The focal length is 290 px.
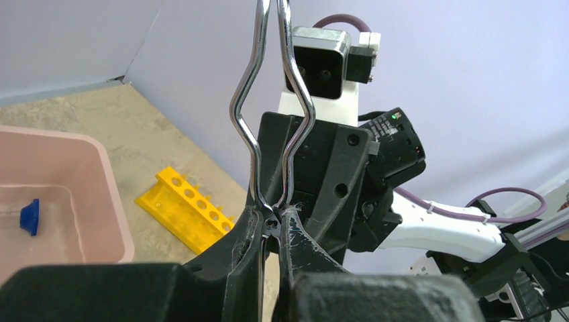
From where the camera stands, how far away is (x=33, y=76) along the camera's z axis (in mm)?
555

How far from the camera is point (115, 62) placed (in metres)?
0.73

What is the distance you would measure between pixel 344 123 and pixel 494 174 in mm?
668

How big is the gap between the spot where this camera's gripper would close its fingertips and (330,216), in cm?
3.7

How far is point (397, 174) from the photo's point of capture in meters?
0.28

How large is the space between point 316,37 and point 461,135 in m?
0.62

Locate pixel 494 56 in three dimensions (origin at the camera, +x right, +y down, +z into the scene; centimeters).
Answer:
(43.8, -22.9, 60.5)

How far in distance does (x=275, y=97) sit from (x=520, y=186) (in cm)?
63.1

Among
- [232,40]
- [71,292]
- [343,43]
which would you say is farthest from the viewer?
[232,40]

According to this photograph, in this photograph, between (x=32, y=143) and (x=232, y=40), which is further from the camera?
(x=232, y=40)

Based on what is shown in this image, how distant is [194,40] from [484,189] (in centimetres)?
81.3

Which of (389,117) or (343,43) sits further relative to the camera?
(389,117)

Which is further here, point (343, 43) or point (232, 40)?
point (232, 40)

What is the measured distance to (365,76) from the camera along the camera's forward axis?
0.20 metres

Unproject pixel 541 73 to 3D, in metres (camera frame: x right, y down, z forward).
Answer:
(0.531, -0.189, 0.598)

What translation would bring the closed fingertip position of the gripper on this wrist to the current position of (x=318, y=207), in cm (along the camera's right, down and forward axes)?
(2.5, 0.1, 2.0)

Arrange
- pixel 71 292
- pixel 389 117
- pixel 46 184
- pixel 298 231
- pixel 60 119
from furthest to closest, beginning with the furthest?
pixel 60 119 → pixel 46 184 → pixel 389 117 → pixel 298 231 → pixel 71 292

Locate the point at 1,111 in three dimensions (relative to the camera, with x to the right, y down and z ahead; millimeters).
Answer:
(-505, -92, 501)

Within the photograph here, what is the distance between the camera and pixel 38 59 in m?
0.54

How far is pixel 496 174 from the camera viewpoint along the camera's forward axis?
68.8 cm

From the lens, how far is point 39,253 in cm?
40.4

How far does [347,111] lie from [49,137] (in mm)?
392

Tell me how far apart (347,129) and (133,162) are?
0.58 metres

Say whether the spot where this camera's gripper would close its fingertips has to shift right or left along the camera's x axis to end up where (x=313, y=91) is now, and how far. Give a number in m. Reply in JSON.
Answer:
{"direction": "right", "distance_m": 0.026}

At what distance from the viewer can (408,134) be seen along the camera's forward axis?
0.818ft

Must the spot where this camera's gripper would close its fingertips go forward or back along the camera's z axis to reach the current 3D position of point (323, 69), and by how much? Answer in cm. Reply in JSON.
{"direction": "forward", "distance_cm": 4.6}

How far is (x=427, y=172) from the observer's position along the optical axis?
28.44 inches
